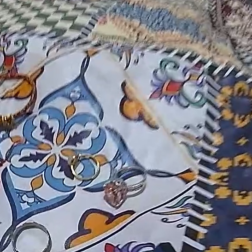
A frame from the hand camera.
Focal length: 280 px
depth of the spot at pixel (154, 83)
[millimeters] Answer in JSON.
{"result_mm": 219}
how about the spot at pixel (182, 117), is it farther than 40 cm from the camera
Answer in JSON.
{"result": false}
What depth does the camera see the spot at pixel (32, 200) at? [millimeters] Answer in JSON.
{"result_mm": 161}
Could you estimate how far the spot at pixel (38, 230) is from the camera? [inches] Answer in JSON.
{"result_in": 5.8}
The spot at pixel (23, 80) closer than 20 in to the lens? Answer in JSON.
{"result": true}
